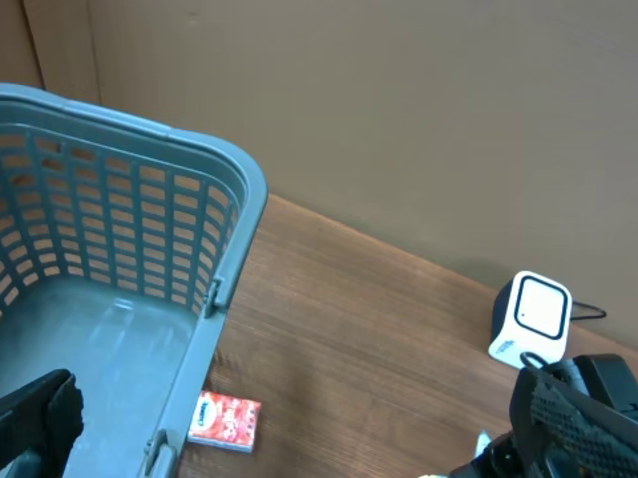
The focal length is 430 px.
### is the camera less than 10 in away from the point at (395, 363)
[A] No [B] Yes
A

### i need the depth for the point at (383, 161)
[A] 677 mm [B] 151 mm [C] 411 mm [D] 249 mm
A

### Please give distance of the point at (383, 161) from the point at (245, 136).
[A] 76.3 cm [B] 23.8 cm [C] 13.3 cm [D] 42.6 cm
B

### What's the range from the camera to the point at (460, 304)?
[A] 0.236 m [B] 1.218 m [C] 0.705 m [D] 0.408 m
C

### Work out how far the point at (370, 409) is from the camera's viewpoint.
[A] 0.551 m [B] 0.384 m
A

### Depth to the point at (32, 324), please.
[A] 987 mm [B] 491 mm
B

